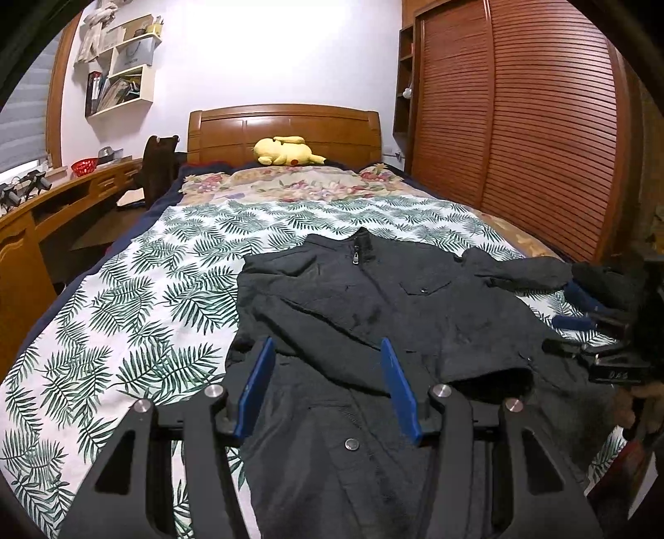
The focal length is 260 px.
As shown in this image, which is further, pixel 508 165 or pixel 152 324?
pixel 508 165

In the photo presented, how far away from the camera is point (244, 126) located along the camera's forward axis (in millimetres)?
1516

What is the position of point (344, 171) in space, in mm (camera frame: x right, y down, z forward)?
(96, -692, 1590)

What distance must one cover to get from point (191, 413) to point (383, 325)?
13.42 inches

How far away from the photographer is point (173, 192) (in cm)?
113.6

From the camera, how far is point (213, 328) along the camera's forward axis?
351 millimetres

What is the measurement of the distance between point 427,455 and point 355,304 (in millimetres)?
248

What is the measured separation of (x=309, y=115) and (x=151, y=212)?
1339 millimetres

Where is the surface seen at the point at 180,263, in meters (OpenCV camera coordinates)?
(-0.336, -0.028, 0.506)

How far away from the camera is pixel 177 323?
1.125 feet

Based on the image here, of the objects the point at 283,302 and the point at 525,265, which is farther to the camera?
the point at 525,265

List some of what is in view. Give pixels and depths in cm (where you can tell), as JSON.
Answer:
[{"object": "slatted wardrobe", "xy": [519, 125], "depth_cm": 71.7}, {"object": "bed", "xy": [136, 297], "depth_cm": 38.9}, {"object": "yellow plush toy", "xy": [285, 151], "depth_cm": 148.3}, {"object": "large black jacket", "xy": [372, 306], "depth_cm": 40.1}, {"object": "wooden desk", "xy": [25, 231]}]

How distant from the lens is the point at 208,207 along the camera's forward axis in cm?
89.5

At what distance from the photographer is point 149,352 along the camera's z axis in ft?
0.93

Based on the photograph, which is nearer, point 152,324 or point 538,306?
point 152,324

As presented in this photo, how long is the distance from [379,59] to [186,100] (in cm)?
156.5

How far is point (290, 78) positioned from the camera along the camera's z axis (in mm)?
1479

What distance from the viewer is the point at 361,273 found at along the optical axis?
1.668 ft
